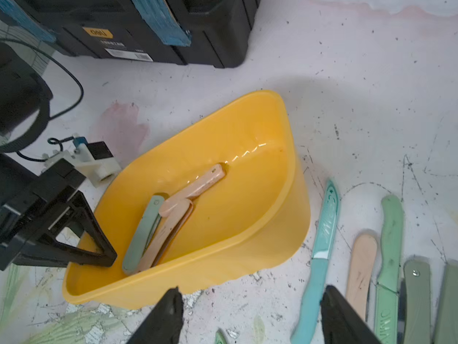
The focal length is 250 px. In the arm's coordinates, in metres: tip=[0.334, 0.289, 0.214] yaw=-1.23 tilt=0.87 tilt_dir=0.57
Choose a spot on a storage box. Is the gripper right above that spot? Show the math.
Storage box: pixel (261, 247)
Spot straight below the gripper: (292, 279)
Gap right in the picture ≈ -0.012 m
Gap up in the picture ≈ 0.025 m
Picture right, in the arm's axes = (cos(yaw), sin(yaw)) = (cos(-1.23), sin(-1.23)) = (0.334, -0.942)
Picture up, in the arm's axes = (-sin(yaw), cos(yaw)) = (0.942, 0.334)
Move = gap right × picture right + gap up × picture up = -0.012 × (0.334, -0.942) + 0.025 × (0.942, 0.334) = (0.020, 0.020) m
Goal = tip + move = (0.334, 0.289) + (0.020, 0.020) = (0.354, 0.309) m
Length of the move = √(0.020² + 0.020²) = 0.028 m
Lined up (within 0.02 m)? 0.028 ≥ 0.02, so no
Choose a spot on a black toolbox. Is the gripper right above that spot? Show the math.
Black toolbox: pixel (112, 3)
Spot straight below the gripper: (292, 279)
Gap right in the picture ≈ -0.190 m
Gap up in the picture ≈ 0.287 m
Picture right, in the arm's axes = (cos(yaw), sin(yaw)) = (cos(-1.23), sin(-1.23)) = (0.334, -0.942)
Picture up, in the arm's axes = (-sin(yaw), cos(yaw)) = (0.942, 0.334)
Move = gap right × picture right + gap up × picture up = -0.190 × (0.334, -0.942) + 0.287 × (0.942, 0.334) = (0.207, 0.275) m
Goal = tip + move = (0.334, 0.289) + (0.207, 0.275) = (0.541, 0.564) m
Length of the move = √(0.207² + 0.275²) = 0.344 m
Lined up (within 0.02 m)? 0.344 ≥ 0.02, so no
